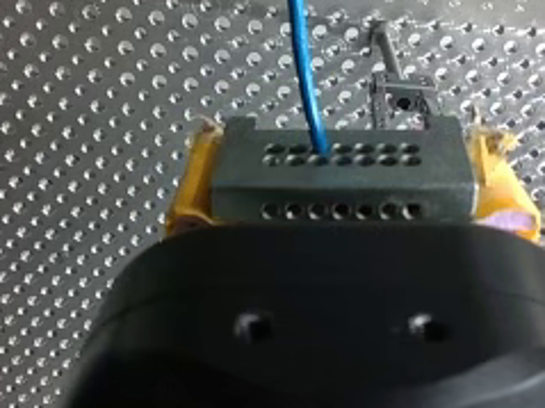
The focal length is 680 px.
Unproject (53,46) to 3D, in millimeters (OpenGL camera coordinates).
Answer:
(-136, 98, -439)

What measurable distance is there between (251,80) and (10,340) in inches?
11.57

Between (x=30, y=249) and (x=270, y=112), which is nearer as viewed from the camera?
(x=270, y=112)

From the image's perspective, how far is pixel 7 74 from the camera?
450mm

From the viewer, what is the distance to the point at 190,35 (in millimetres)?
430

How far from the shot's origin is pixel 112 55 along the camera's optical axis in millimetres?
439

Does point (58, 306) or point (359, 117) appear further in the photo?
point (58, 306)

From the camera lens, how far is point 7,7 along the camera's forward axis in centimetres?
42.9

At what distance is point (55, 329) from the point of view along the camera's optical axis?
21.62 inches

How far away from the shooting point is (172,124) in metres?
0.459

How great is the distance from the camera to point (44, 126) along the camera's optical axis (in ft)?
1.530

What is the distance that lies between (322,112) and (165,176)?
0.388ft

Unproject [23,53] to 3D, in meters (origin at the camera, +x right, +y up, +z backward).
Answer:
(-0.155, 0.094, -0.443)

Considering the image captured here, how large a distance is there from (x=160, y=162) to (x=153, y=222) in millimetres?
47

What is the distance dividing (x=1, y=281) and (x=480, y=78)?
377 mm

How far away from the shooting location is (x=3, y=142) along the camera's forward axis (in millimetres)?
473

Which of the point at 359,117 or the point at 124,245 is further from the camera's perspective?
the point at 124,245
